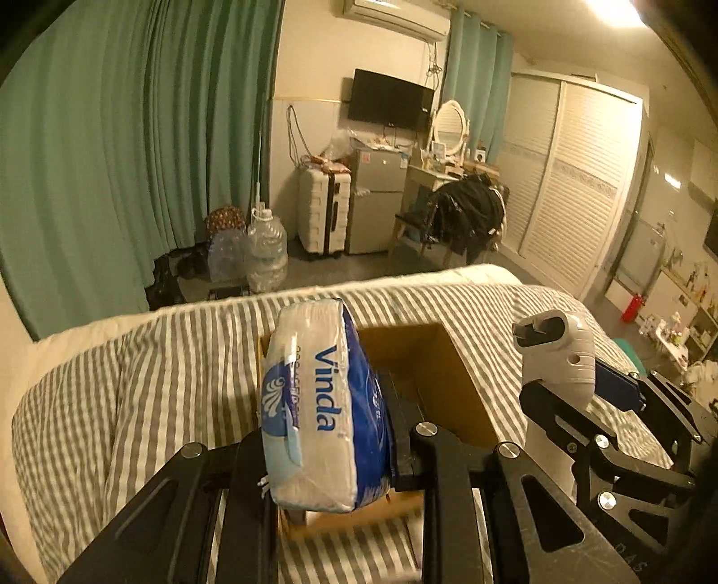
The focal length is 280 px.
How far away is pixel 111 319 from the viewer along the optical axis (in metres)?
0.471

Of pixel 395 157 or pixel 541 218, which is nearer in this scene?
pixel 395 157

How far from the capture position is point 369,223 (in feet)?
6.468

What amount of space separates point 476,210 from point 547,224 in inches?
58.33

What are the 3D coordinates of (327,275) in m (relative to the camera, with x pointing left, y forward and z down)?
(0.137, 1.845, -0.214)

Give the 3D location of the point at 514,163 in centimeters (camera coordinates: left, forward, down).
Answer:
(-170.3, 217.3, -147.1)

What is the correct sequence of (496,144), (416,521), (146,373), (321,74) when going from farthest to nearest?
(496,144) → (321,74) → (146,373) → (416,521)

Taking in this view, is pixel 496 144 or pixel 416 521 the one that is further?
pixel 496 144

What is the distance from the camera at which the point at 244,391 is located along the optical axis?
1.043ft

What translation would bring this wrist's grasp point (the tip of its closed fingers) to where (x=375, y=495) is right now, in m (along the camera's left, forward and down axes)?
(-0.008, -0.062, 0.021)

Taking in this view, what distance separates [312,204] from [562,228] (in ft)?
7.195

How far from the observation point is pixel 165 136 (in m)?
1.350

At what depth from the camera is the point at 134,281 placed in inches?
47.84

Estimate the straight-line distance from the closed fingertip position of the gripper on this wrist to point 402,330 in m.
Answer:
0.199

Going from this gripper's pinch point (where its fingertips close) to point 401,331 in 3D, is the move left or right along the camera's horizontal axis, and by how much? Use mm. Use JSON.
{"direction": "right", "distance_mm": 63}

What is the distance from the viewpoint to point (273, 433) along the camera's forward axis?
64mm

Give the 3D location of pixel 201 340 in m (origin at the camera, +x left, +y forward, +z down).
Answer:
(0.213, 0.359, 0.048)

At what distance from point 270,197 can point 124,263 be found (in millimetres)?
1229

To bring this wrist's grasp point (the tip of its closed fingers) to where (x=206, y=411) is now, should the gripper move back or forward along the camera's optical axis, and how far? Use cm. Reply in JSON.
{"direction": "forward", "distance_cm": 14.2}

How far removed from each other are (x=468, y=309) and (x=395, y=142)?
80.05 inches

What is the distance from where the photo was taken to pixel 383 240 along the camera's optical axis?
2.110m

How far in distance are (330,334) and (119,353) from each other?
0.469 m

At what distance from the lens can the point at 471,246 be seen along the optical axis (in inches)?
53.35

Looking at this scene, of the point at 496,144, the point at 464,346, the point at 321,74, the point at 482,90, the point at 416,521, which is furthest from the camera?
the point at 496,144

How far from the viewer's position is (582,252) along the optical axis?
1.743 metres

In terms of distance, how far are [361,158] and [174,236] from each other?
1.529 m

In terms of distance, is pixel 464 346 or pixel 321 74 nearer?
pixel 464 346
